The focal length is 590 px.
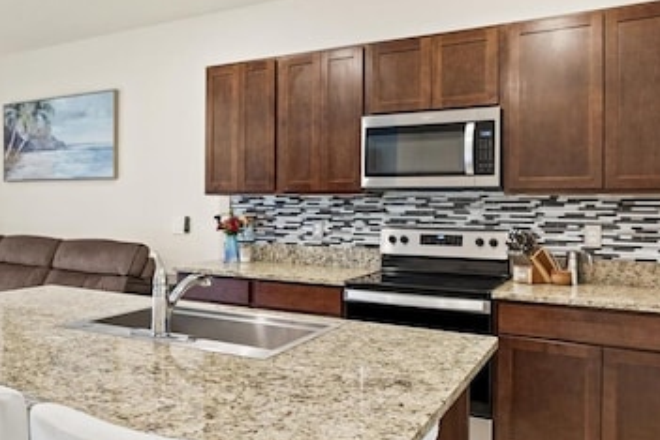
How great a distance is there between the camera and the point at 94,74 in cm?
469

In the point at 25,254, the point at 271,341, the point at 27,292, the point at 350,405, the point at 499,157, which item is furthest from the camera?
the point at 25,254

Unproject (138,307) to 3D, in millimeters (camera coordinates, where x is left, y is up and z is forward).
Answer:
(751, -341, 2251)

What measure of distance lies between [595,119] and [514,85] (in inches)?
15.4

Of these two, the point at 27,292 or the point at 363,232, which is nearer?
the point at 27,292

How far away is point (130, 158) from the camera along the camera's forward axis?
14.9 ft

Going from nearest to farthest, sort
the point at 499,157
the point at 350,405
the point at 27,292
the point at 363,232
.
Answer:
the point at 350,405 → the point at 27,292 → the point at 499,157 → the point at 363,232

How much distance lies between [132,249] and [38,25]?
6.15 ft

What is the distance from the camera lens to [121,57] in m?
4.56

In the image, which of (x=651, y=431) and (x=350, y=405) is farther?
(x=651, y=431)

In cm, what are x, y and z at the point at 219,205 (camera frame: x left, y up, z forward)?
(79, 10, 413)

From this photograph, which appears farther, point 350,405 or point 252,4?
point 252,4

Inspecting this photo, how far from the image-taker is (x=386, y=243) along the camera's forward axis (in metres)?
3.56

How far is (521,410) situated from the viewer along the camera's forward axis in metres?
2.77

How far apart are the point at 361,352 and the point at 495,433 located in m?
1.48

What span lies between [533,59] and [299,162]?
52.2 inches

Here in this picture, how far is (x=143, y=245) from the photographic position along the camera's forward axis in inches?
172

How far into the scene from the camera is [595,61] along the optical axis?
283cm

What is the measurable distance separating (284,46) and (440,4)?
1.03m

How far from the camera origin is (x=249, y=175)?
3.64 m

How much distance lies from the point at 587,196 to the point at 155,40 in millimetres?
3163

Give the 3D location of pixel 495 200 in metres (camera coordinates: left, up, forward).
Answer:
(-0.87, 0.11, 3.33)

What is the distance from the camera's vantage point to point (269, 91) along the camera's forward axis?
3.55 metres
